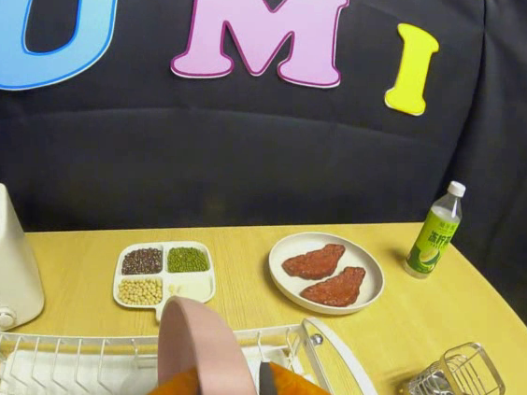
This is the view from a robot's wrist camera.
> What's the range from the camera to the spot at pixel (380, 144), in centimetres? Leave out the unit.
72.2
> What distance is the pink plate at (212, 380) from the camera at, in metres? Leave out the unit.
0.095
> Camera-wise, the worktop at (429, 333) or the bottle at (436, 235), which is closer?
worktop
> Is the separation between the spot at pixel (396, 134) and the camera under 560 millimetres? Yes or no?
no
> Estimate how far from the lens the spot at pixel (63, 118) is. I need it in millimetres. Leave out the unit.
440
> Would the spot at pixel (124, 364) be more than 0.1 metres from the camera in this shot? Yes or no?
yes
